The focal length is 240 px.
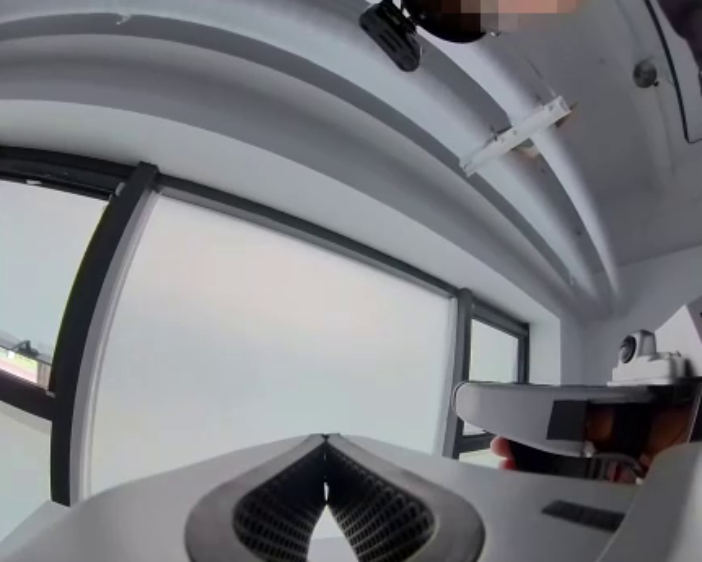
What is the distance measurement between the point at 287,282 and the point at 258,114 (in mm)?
597

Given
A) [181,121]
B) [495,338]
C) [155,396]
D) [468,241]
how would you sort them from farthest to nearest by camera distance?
[495,338] → [468,241] → [155,396] → [181,121]

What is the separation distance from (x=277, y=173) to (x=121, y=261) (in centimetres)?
58.9

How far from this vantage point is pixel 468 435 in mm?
1192

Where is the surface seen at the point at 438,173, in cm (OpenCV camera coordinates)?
(35.9, -44.0, 96.4)

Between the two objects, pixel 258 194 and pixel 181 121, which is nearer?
pixel 181 121

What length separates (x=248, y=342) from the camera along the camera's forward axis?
31.95 inches

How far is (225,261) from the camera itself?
0.84 metres

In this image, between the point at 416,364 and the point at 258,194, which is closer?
the point at 258,194

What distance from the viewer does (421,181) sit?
98.0 centimetres

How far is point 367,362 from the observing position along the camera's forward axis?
1048 mm

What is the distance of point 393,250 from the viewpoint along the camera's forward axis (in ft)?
3.62

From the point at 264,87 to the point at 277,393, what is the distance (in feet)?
3.48

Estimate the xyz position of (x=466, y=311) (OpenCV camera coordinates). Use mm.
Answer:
(663, 165, 1349)

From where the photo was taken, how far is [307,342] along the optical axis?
927mm

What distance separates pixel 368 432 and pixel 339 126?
1232 mm

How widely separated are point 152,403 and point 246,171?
825 millimetres

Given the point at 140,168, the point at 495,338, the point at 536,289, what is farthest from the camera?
the point at 495,338

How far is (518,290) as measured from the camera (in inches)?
50.29

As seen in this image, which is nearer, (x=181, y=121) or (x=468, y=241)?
(x=181, y=121)

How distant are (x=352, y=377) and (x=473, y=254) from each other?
2.458 feet

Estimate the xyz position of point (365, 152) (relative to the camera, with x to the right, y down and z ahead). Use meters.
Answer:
(0.058, -0.465, 0.855)

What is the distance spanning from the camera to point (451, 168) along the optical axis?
3.051ft
